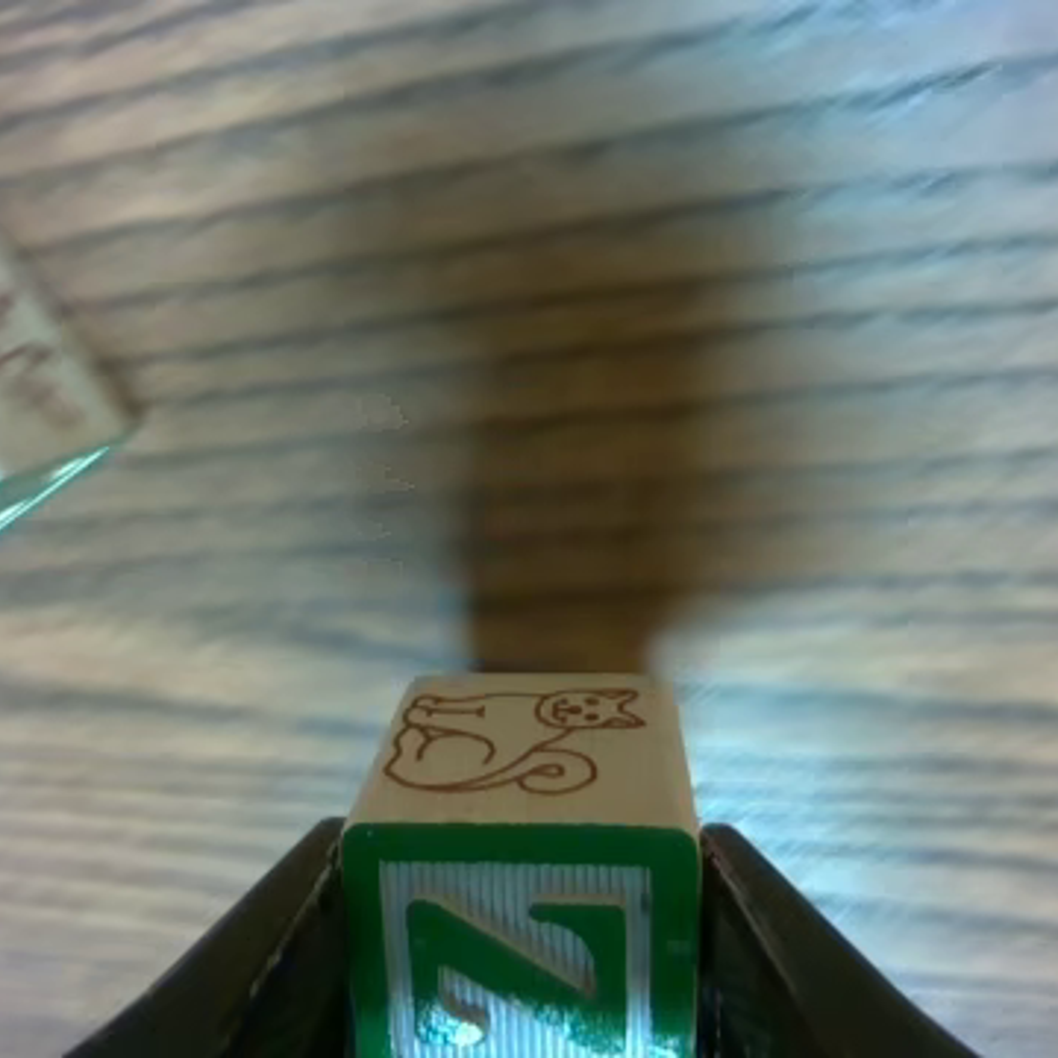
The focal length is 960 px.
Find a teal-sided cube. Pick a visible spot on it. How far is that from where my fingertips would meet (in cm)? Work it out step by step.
Where the fingertips would meet: at (521, 875), depth: about 9.5 cm
Teal-sided cube: at (521, 862), depth: about 8.1 cm
Forward = object depth - fingertip depth = 8.1 - 9.5 = -1.4 cm
Right of the fingertips: about 0.0 cm
Down from the fingertips: about -0.6 cm
Total distance = sqrt(forward^2 + right^2 + down^2) = sqrt((-1.4)^2 + 0.0^2 + (-0.6)^2) = 1.5 cm
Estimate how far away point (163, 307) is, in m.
0.117
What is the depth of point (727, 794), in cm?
12.5
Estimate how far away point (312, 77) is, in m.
0.107
